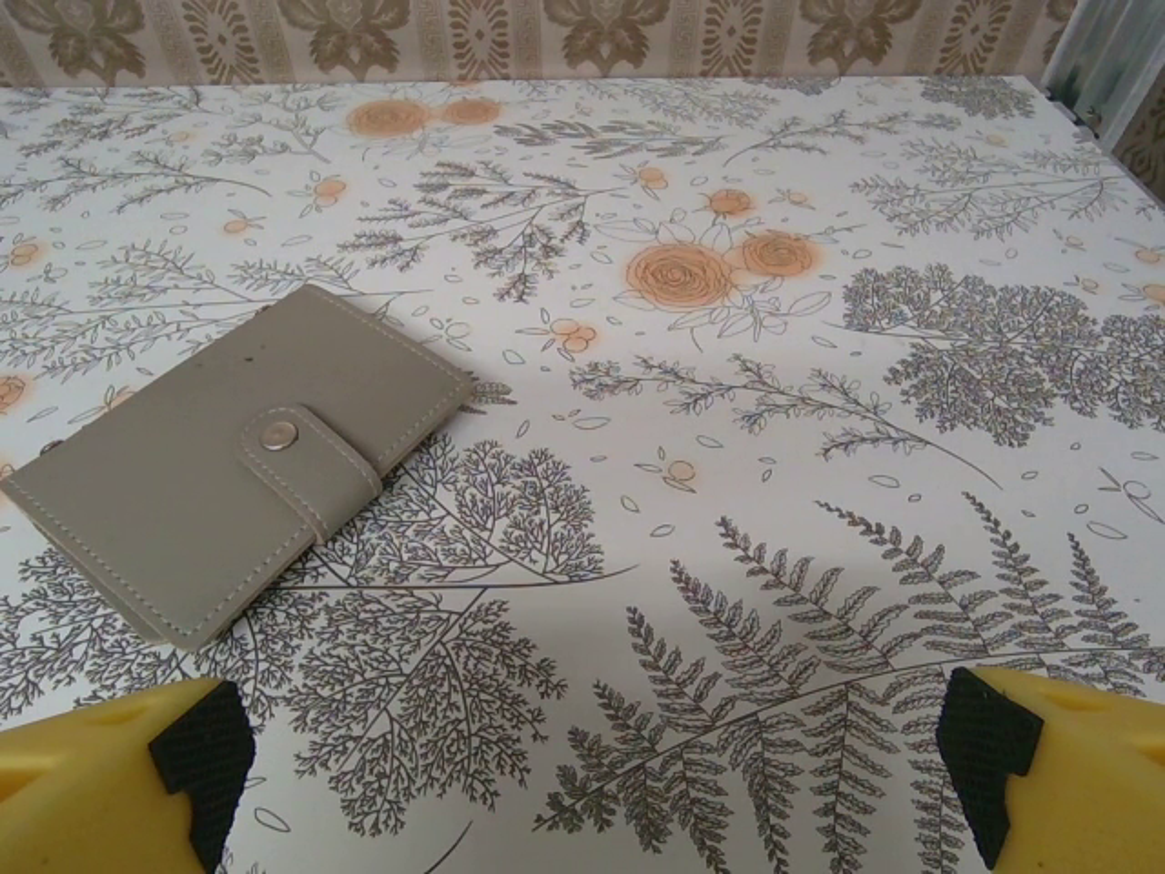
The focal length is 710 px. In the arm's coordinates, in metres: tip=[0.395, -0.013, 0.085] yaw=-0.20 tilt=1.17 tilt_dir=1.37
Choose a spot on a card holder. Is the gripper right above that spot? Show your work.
Card holder: pixel (184, 499)
Going straight down, the gripper lands at: (594, 840)
Error right in the picture: about -0.106 m
Error up in the picture: about 0.077 m
Picture right, in the arm's axes = (cos(yaw), sin(yaw)) = (cos(-0.20), sin(-0.20)) = (0.980, -0.199)
Picture up, in the arm's axes = (-sin(yaw), cos(yaw)) = (0.199, 0.980)
Move = error right * picture right + error up * picture up = -0.106 * (0.980, -0.199) + 0.077 * (0.199, 0.980) = (-0.089, 0.097) m
Goal = tip + move = (0.395, -0.013) + (-0.089, 0.097) = (0.306, 0.084) m
Distance to move = sqrt((-0.089)^2 + 0.097^2) = 0.132 m
Lined up (within 0.02 m)? 0.132 >= 0.02, so no
